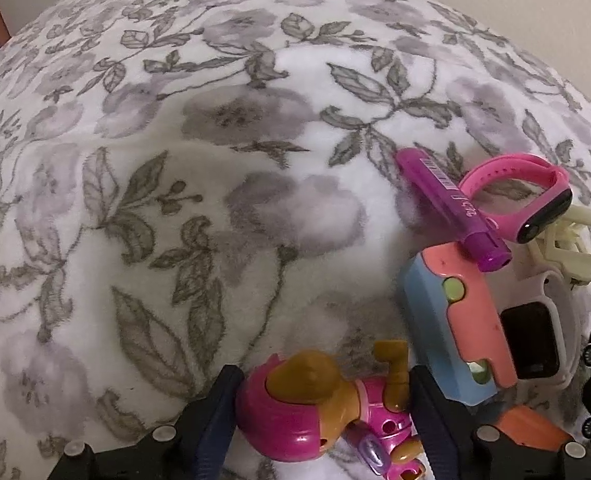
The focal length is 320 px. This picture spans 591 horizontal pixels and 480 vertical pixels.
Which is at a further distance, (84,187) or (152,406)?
(84,187)

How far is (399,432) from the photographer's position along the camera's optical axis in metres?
0.092

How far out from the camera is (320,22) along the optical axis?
0.225 m

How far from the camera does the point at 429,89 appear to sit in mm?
192

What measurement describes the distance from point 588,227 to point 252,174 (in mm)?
229

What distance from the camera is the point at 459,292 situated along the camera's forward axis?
0.385 ft

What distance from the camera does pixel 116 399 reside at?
0.380ft

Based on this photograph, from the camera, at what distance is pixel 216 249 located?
0.474ft

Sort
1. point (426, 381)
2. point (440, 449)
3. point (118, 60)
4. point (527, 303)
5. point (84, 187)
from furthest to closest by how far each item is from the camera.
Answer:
point (118, 60) > point (84, 187) > point (527, 303) > point (426, 381) > point (440, 449)

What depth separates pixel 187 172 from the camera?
0.528 feet

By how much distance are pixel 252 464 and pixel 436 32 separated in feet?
1.137

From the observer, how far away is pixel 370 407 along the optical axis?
9.4 centimetres

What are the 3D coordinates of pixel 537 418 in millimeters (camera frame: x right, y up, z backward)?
(108, -76, -96)

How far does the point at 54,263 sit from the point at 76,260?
0.058ft

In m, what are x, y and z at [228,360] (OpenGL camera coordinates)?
(-0.029, -0.049, -0.125)

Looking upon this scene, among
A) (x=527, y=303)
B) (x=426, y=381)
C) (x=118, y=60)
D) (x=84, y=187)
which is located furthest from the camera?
(x=118, y=60)

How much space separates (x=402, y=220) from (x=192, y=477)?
13.9 cm

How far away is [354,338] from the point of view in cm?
13.0

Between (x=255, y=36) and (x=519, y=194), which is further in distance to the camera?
(x=255, y=36)

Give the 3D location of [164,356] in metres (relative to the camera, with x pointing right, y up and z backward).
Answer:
(-0.058, -0.049, -0.125)

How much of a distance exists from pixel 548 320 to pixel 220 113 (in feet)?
0.661

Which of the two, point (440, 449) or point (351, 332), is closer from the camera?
point (440, 449)

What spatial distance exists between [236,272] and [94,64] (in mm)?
244
